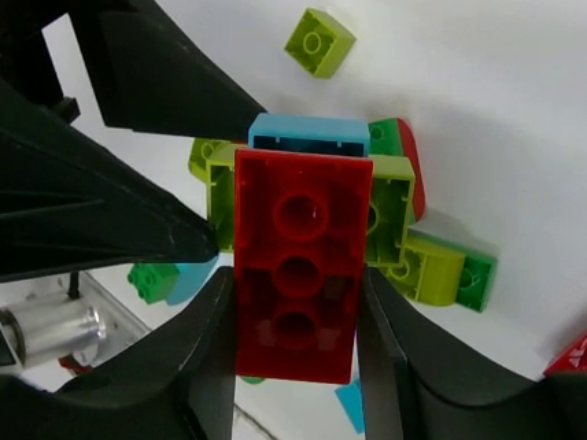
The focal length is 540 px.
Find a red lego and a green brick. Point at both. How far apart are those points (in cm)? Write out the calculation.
Red lego: at (301, 202), depth ≈ 13.0 cm
Green brick: at (318, 44), depth ≈ 33.7 cm
Gap in the image plane ≈ 9.7 cm
Depth gap = 33.7 − 13.0 = 20.7 cm
Distance = √(gap in the image plane² + depth gap²) = √(9.7² + 20.7²) = 22.9 cm
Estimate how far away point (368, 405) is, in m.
0.122
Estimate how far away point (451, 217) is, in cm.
32.3
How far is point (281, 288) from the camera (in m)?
0.132
